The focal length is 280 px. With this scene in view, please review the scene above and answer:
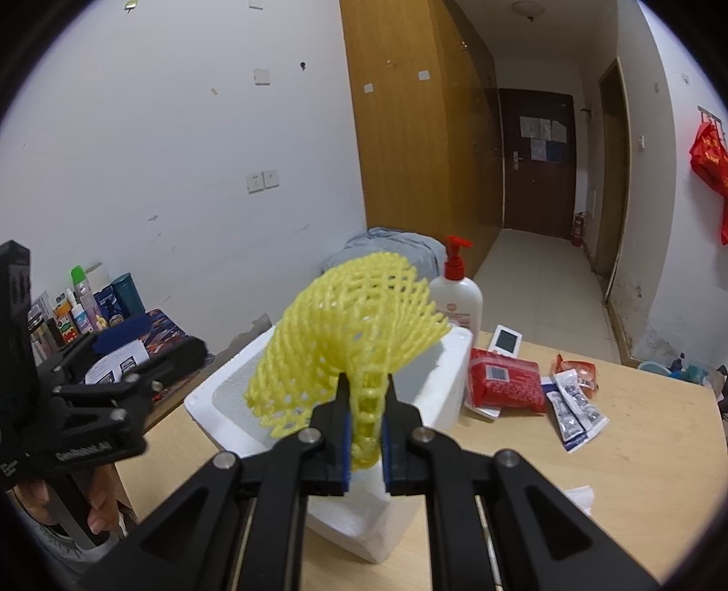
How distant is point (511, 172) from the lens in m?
3.03

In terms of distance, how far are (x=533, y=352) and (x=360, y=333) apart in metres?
0.41

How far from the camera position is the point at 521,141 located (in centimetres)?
271.9

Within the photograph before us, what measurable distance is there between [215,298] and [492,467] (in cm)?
117.2

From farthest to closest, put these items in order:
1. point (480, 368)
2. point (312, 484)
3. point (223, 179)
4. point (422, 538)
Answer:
point (223, 179) > point (480, 368) > point (422, 538) > point (312, 484)

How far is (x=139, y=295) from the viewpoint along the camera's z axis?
74.8 centimetres

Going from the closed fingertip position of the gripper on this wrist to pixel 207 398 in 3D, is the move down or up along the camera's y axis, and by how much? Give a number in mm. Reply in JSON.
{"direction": "down", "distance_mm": 31}

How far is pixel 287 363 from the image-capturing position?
11.5 cm

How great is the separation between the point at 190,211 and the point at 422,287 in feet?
3.47

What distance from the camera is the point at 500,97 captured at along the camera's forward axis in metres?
2.53

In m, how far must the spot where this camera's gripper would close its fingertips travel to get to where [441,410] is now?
0.06

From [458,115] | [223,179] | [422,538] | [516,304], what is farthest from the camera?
[516,304]

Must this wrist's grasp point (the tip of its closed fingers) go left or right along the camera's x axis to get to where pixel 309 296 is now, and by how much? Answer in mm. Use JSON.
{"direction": "left", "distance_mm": 26}

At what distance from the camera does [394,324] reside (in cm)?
10.1

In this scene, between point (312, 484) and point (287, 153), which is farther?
point (287, 153)

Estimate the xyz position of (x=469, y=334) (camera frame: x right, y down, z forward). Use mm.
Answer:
(84, 20, 213)

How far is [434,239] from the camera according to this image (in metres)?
1.56

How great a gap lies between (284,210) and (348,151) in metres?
0.61

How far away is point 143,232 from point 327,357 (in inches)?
39.45

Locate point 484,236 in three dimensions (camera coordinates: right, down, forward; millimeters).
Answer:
(1129, -693, 2393)

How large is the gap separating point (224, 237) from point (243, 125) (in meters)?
0.50

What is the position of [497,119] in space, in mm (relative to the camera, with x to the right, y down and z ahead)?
(1606, -2301, 2511)

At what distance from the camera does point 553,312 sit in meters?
1.71

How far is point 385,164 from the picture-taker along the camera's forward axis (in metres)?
1.51

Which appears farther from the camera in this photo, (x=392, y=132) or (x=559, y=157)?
(x=559, y=157)

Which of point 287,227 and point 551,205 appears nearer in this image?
point 287,227

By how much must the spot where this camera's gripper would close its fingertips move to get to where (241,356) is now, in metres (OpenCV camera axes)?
(-0.108, 0.004, 0.095)
